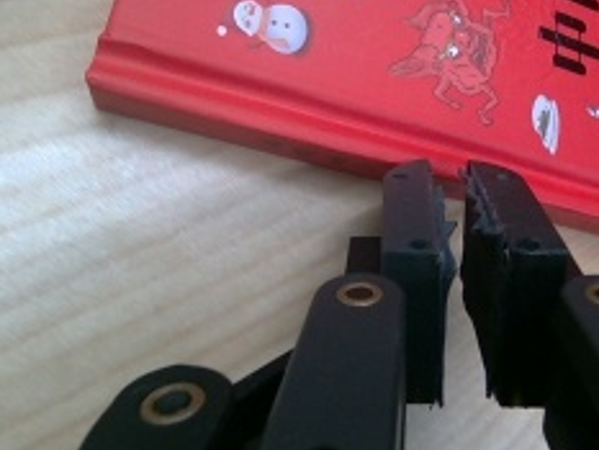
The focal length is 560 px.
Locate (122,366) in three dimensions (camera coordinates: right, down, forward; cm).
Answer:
(-2.7, 2.2, 9.5)

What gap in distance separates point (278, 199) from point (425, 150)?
29mm

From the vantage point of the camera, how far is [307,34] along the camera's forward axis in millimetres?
94

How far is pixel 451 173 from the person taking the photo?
97 millimetres

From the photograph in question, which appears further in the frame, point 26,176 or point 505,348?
point 26,176

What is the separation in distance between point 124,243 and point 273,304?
0.027 meters

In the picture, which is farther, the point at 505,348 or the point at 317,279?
the point at 317,279

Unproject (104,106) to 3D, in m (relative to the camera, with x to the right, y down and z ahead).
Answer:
(-0.032, -0.020, 0.100)

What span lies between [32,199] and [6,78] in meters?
0.021

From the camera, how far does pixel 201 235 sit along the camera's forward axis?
101mm

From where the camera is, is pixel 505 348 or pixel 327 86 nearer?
pixel 505 348

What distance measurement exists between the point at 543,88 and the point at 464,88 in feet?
0.062

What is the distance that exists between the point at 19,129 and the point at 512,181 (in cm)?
8.1

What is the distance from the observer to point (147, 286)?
9.8 cm

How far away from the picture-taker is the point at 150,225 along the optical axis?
3.93 inches

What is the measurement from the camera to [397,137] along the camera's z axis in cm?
9.5

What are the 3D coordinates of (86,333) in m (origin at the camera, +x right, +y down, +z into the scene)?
(-0.033, 0.017, 0.094)

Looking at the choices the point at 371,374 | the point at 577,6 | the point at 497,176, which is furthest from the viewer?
the point at 577,6

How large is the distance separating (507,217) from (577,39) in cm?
6.4

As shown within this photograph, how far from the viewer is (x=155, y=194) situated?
10.1 centimetres

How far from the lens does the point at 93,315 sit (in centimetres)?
9.5

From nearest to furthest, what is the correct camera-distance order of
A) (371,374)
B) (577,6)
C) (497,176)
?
(371,374) < (497,176) < (577,6)

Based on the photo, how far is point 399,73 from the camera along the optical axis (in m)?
0.096
